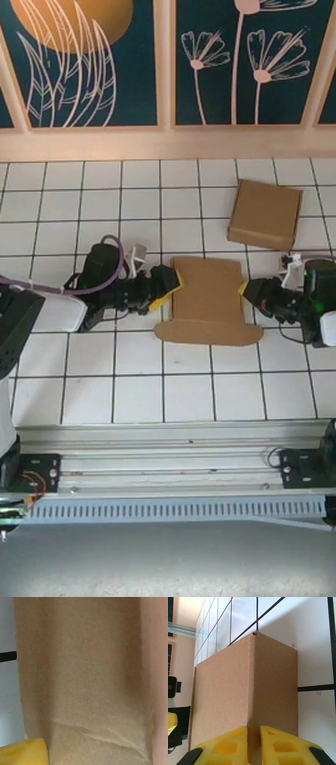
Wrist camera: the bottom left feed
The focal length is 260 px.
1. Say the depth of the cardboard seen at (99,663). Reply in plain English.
It's about 0.08 m away.
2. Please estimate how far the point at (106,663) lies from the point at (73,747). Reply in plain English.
Straight line: 0.03 m.
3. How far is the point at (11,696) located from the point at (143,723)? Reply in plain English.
Somewhere around 0.07 m.
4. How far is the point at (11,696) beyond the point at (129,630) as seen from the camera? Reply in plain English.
Depth difference is 0.05 m.
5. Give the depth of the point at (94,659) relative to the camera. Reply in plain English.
0.08 m.
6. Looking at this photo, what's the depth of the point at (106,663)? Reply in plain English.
0.08 m or so.
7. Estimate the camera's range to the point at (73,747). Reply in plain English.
I'd estimate 0.10 m.
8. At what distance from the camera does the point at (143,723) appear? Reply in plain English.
About 0.08 m from the camera.
